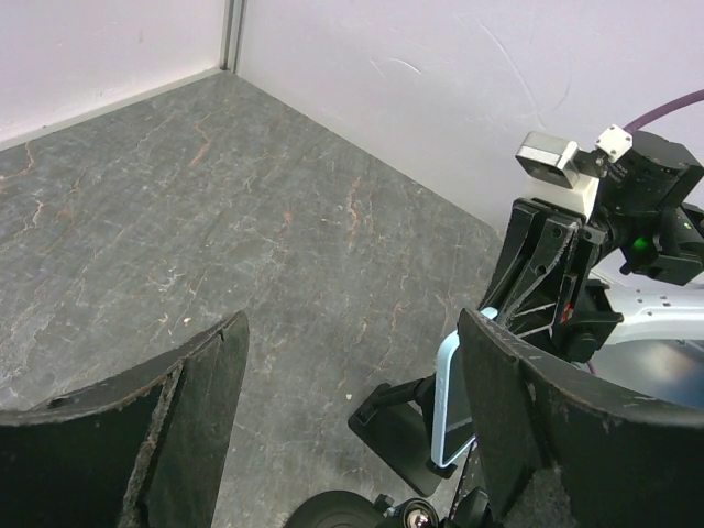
Input: Tell me which of point (161,442) and point (495,279) sits nearer to the lens.
Options: point (495,279) | point (161,442)
Output: point (161,442)
Input: Tell me the distance between the camera and point (549,211).
Options: 34.8 centimetres | 71.4 centimetres
Output: 34.8 centimetres
Input: Give me the range from the camera to point (337,116).
Options: 131.5 centimetres | 87.1 centimetres
Output: 87.1 centimetres
Input: What's the distance to point (476,138) from the camera position?
Options: 77.4 centimetres | 154.7 centimetres
Output: 77.4 centimetres
Input: Which lies at a shorter distance from the camera: point (542,142) or point (402,100)?
Options: point (402,100) | point (542,142)
Output: point (542,142)
